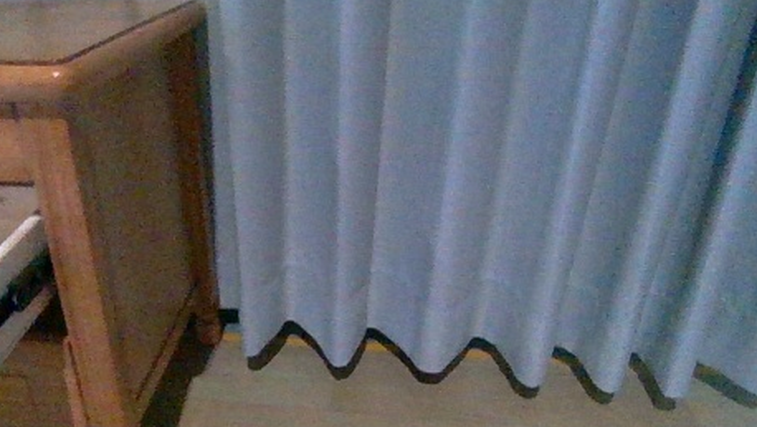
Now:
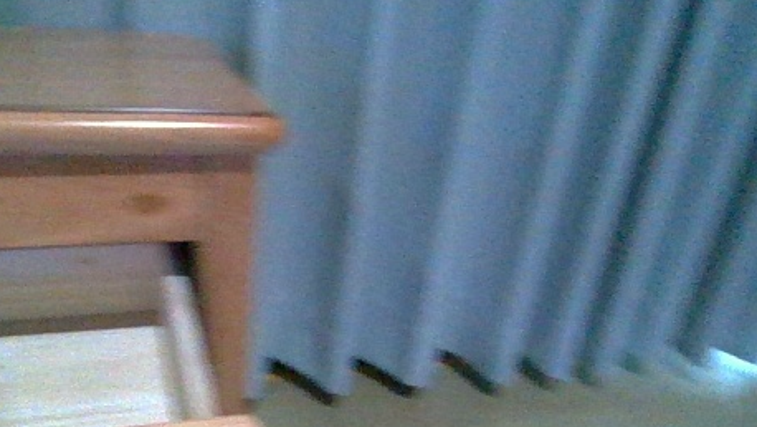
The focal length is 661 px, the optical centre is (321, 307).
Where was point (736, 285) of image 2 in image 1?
out of view
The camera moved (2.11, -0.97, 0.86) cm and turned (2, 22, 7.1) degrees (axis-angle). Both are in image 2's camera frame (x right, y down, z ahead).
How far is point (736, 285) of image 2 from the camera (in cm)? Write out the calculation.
Match in image 1: out of view, so can't triangulate
Depth ≈ 106.4 cm
